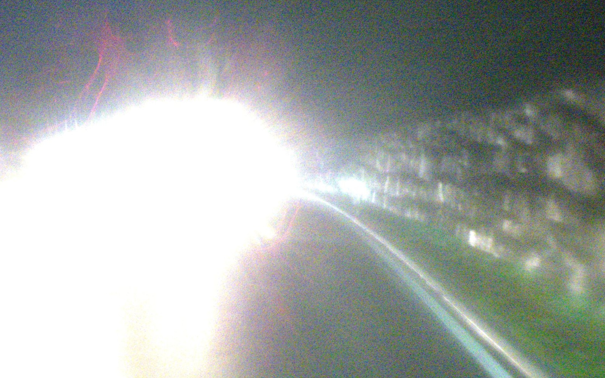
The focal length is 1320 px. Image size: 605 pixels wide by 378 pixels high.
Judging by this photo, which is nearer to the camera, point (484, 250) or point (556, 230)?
point (556, 230)

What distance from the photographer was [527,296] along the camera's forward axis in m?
13.4

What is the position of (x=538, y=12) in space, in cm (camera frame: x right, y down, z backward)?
(674, -503, -3771)

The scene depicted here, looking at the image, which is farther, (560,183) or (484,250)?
(484,250)

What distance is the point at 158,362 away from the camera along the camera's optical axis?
10104 millimetres

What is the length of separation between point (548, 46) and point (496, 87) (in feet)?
29.1

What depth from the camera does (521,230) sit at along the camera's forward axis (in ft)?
54.5

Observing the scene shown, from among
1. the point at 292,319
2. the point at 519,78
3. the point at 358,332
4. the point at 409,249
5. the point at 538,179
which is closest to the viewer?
the point at 358,332

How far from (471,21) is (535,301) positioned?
42883mm

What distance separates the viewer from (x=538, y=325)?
11.2 m

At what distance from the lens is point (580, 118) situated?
565 inches

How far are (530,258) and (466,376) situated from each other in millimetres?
6504

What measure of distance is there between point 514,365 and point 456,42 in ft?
139

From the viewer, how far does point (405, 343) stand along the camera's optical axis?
446 inches

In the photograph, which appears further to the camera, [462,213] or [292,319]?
[462,213]

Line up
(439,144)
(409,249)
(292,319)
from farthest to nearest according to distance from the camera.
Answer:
1. (439,144)
2. (409,249)
3. (292,319)

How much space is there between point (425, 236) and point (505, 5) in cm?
2091

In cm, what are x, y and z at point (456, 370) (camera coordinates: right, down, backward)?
(116, 136, -992)

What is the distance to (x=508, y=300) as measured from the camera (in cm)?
1342

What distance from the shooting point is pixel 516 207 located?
17312mm

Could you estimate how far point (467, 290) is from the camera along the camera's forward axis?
14.8m

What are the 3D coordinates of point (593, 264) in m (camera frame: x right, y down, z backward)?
(2.69, 0.69, -12.22)

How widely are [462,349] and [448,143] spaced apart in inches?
658
